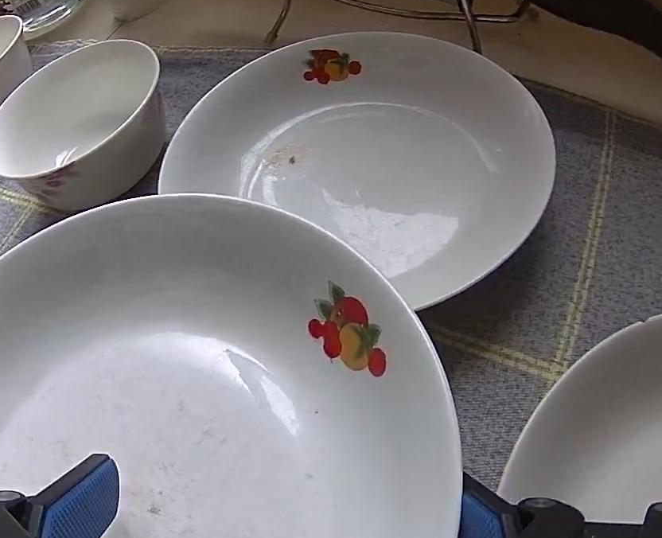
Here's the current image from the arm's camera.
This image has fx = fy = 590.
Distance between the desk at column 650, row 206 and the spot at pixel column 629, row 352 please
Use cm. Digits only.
10.2
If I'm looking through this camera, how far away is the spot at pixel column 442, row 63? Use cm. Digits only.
29.6
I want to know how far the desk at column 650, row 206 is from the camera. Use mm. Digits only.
258
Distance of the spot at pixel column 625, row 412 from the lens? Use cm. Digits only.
20.0
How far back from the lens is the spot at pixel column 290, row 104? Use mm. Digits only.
315
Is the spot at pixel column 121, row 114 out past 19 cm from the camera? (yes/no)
yes
